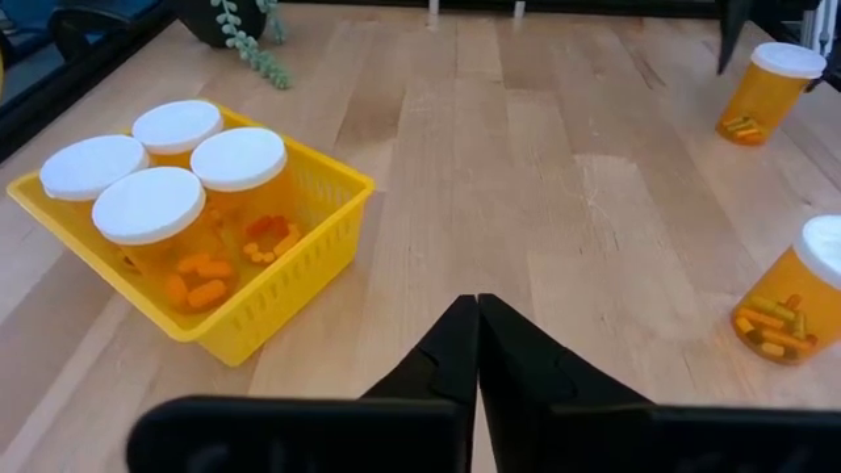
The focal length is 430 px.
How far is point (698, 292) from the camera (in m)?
0.245
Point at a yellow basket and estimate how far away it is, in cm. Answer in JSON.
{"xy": [331, 191], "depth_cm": 23.2}
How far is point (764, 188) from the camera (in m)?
0.311
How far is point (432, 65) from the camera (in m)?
0.433
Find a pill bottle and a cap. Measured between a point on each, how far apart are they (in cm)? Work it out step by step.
Pill bottle: pixel (150, 216), depth ≈ 18.3 cm
Cap: pixel (238, 159), depth ≈ 20.8 cm
Gap in the image plane ≈ 4.0 cm
Depth gap = 20.8 - 18.3 = 2.5 cm
Total distance = sqrt(gap in the image plane^2 + depth gap^2) = sqrt(4.0^2 + 2.5^2) = 4.7 cm
